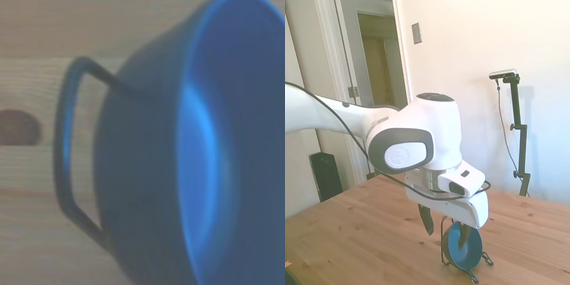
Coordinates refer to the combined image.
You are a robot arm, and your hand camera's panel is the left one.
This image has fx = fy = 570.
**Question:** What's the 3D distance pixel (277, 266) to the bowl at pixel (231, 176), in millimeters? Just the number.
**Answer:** 47

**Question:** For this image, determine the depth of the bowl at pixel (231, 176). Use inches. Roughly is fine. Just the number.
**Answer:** 11

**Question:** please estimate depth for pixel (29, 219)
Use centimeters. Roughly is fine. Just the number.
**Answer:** 28

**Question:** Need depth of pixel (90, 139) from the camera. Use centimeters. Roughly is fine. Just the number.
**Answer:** 29

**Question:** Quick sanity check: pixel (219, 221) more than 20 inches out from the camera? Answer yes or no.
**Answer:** no

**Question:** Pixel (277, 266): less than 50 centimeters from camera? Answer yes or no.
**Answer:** yes

